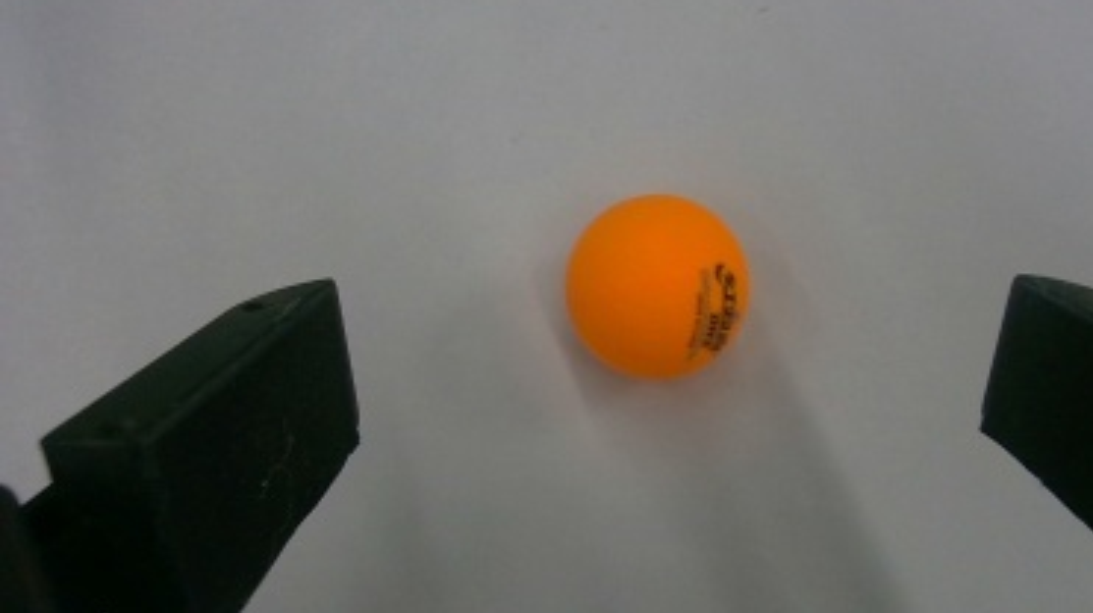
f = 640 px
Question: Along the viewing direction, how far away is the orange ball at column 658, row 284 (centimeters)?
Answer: 12.5 centimeters.

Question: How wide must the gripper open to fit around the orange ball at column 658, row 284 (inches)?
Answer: 1.5 inches.

